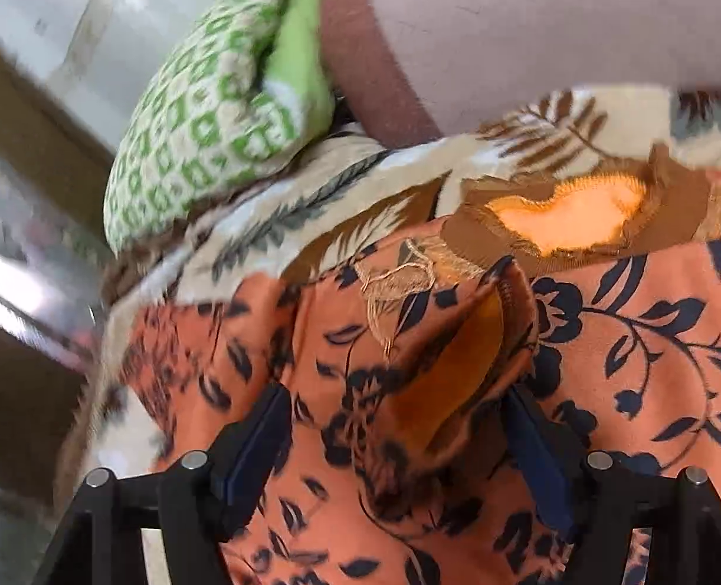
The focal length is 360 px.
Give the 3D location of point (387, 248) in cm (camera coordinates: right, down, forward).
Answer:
(1.5, -2.5, 20.9)

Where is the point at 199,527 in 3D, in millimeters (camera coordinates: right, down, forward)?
(-32, 45, 54)

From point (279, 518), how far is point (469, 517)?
9.9cm

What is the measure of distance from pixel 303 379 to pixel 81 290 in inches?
38.61

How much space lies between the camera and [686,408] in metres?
0.084

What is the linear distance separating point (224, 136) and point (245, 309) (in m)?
0.194

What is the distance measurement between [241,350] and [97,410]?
40.2 centimetres

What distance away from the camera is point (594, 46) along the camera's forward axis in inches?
7.30

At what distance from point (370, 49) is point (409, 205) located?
0.166m

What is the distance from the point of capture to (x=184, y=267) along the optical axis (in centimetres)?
38.6

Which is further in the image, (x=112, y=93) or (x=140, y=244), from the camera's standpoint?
(x=112, y=93)

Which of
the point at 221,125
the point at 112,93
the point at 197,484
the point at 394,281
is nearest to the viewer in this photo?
the point at 197,484

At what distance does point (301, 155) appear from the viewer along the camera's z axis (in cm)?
36.3

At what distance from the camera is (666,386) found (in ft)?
0.305

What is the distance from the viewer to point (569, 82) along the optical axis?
0.715ft

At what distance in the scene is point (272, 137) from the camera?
31.2 centimetres

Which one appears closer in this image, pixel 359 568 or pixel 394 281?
pixel 359 568

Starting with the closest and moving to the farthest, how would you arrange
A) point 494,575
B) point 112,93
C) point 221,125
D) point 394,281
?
point 494,575 < point 394,281 < point 221,125 < point 112,93

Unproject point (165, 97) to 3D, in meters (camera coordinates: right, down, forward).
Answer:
(-0.217, -0.209, 0.312)

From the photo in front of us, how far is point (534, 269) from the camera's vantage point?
149 millimetres

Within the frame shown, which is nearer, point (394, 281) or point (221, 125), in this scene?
point (394, 281)

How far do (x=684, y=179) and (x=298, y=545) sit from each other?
0.850 ft

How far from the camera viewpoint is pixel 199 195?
360mm
